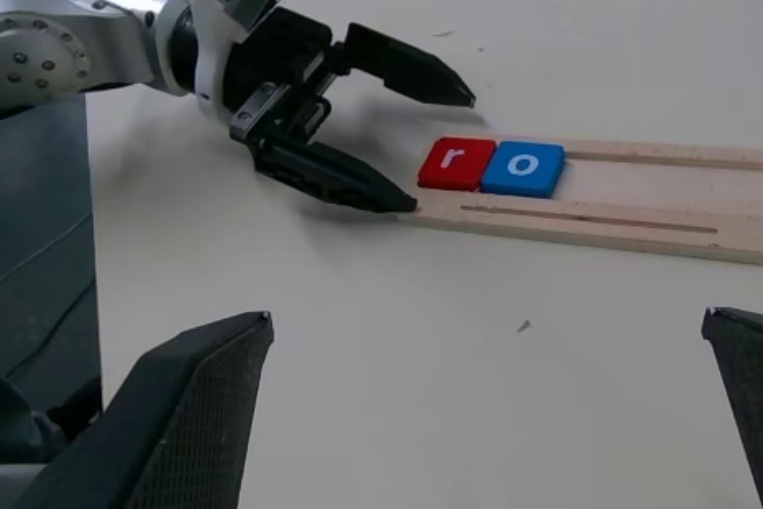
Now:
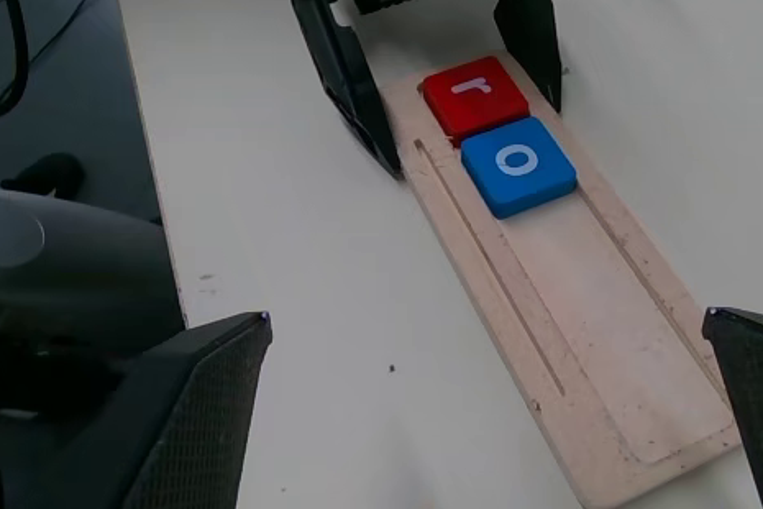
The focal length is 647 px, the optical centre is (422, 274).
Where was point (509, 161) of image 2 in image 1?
moved
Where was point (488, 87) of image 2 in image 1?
moved
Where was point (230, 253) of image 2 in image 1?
out of view
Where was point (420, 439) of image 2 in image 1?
out of view
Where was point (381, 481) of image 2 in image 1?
out of view
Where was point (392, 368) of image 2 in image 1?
out of view
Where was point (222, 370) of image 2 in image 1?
on the gripper
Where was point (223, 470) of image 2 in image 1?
on the gripper
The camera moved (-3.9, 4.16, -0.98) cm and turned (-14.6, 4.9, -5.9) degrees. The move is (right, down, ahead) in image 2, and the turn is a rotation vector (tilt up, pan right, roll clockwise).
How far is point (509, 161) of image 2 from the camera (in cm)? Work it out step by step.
Same point in image 1: it moved, so can't triangulate
Estimated depth ≈ 22.8 cm
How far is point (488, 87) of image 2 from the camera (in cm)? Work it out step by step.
Same point in image 1: it moved, so can't triangulate
Estimated depth ≈ 24.6 cm
